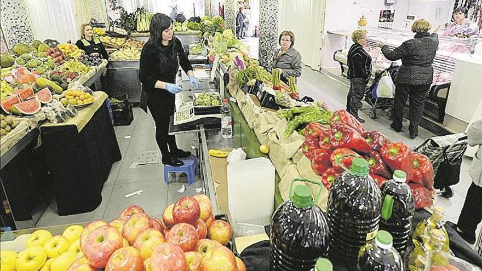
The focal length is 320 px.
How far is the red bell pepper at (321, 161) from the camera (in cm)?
169.4
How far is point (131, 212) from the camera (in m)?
1.361
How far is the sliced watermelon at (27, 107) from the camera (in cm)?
319.7
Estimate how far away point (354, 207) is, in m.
1.085
